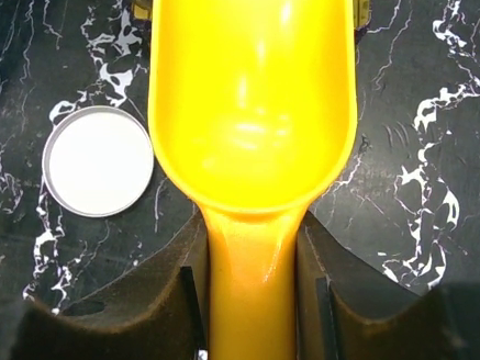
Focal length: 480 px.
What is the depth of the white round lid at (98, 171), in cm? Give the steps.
True size ≈ 8.6 cm
Opposite edges: (98, 107), (98, 216)
Size in pixels = 216 - 107 = 109 px
Depth = focal length · true size / size in pixels = 480 · 8.6 / 109 = 37.9 cm
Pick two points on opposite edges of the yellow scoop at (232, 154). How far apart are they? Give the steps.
True size ≈ 5.1 cm
Opposite edges: (156, 154), (347, 154)
Size in pixels = 347 - 156 = 191 px
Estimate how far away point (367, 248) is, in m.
0.361
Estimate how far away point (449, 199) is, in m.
0.366
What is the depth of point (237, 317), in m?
0.116
